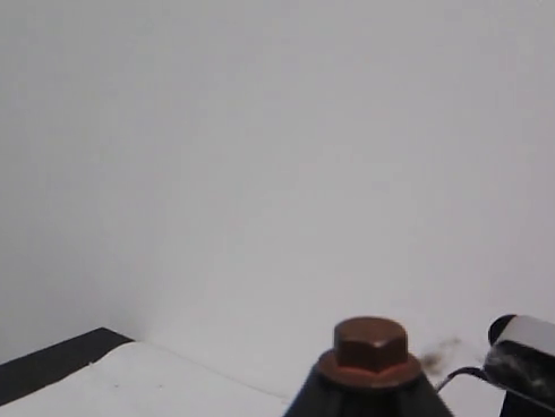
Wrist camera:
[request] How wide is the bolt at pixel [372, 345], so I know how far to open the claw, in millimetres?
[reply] 14 mm
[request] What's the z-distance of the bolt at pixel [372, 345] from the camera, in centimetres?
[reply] 10.4 cm
